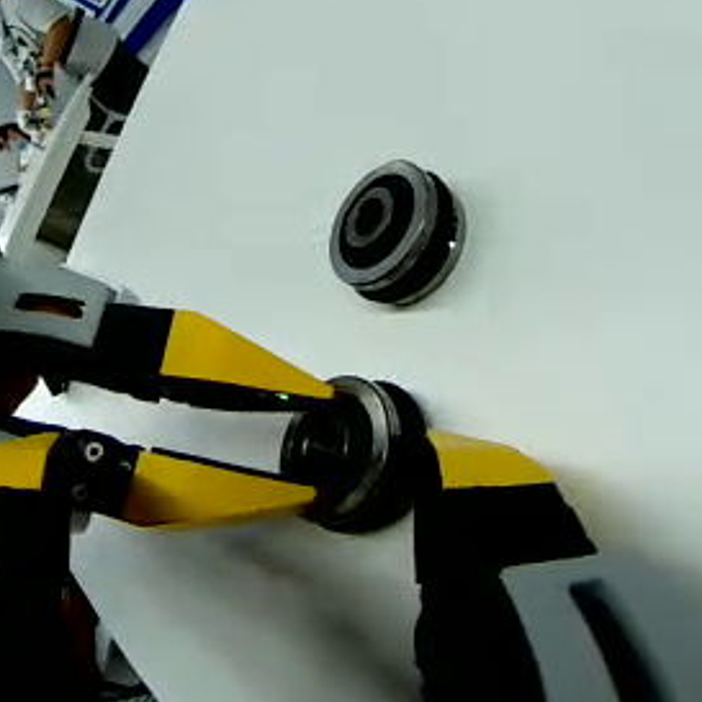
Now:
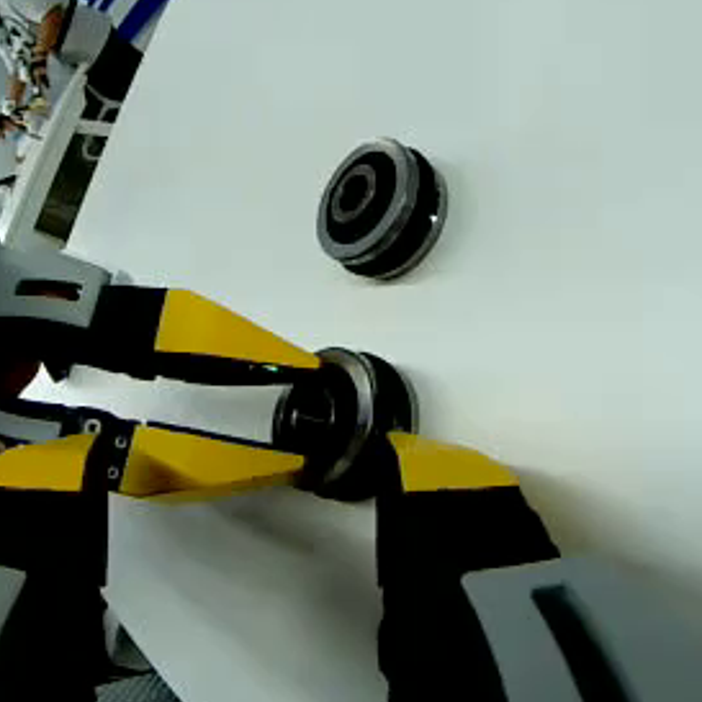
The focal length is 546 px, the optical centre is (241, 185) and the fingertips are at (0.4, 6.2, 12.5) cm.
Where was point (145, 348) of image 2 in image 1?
[150, 371]
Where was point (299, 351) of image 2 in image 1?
[310, 378]
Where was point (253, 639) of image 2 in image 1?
[254, 667]
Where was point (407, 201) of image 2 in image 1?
[425, 227]
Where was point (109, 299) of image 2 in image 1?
[113, 318]
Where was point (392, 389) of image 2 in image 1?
[408, 419]
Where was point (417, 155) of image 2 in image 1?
[436, 179]
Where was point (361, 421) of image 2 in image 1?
[376, 452]
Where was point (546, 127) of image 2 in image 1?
[568, 152]
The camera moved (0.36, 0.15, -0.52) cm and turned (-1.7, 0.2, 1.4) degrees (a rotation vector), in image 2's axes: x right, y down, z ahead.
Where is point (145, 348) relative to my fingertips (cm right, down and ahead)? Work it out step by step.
Match in image 1: (150, 371)
Lens distortion: small
With the camera's turn undone = (150, 371) rotated by (1.7, -0.2, -1.4) degrees = (153, 355)
Shift in x = 153 − 145 = 8 px, too small to triangulate
Estimated depth ≈ 14.8 cm
Right of the camera ≈ -2.7 cm
Down from the camera ≈ 4.6 cm
Offset = (right, down, depth) − fingertips = (-2.7, 4.6, 14.8) − (0.4, 6.2, 12.5) = (-3.1, -1.6, 2.3) cm
Is that point where the fingertips would close? no
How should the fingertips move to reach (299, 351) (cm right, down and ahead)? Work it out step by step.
Match in image 1: (310, 378)
Lens distortion: too large to triangulate
Estimated depth ≈ 14.3 cm
Right of the camera ≈ 1.6 cm
Down from the camera ≈ 4.5 cm
Offset = (right, down, depth) − fingertips = (1.6, 4.5, 14.3) − (0.4, 6.2, 12.5) = (1.2, -1.7, 1.8) cm
Is that point where the fingertips would close? no
